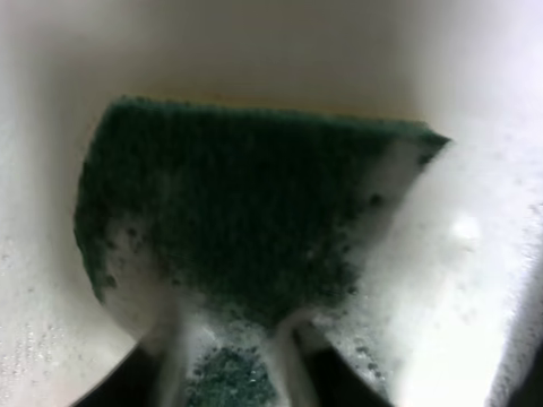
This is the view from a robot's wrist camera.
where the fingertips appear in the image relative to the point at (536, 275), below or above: below
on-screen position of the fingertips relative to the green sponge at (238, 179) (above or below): below
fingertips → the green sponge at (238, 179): 0.044 m
